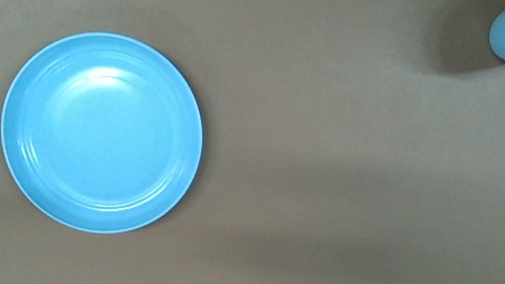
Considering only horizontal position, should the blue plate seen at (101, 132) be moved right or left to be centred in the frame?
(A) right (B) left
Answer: A
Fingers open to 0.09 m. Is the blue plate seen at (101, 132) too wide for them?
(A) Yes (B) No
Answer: A
